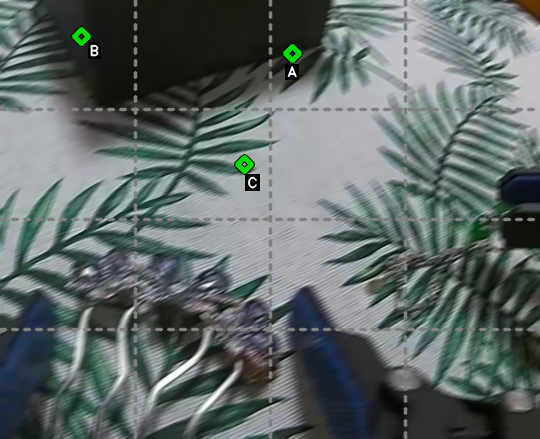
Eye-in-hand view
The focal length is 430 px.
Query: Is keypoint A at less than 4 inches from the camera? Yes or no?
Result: No.
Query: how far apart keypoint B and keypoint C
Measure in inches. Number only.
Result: 3.2
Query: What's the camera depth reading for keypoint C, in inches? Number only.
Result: 6.4
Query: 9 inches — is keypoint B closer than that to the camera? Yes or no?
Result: Yes.
